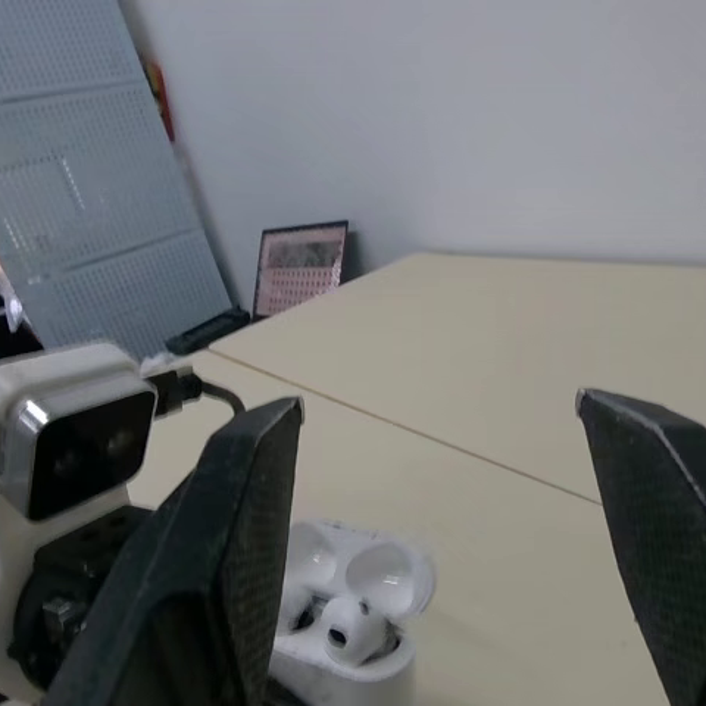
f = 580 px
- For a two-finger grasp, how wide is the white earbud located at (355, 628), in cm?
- 1.7 centimetres
